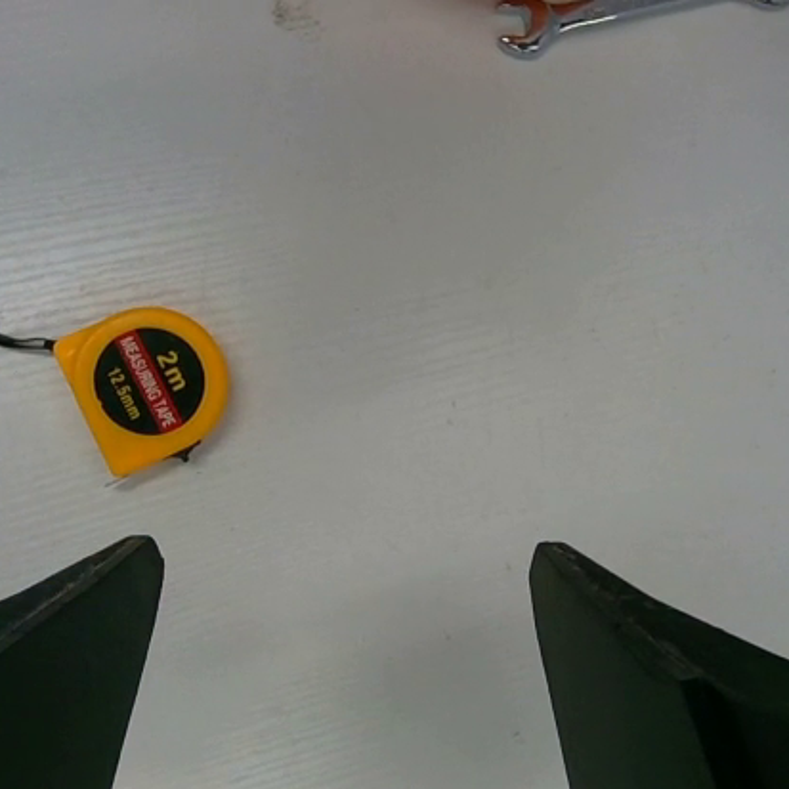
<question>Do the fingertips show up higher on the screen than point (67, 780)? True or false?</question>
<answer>True.</answer>
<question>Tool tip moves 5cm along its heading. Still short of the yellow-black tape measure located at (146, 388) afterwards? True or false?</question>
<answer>true</answer>
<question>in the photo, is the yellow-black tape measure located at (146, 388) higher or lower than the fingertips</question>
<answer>In the photo, the yellow-black tape measure located at (146, 388) appears higher than the fingertips.</answer>
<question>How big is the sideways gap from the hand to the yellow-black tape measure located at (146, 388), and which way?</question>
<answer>7.9cm to the left, more or less.</answer>
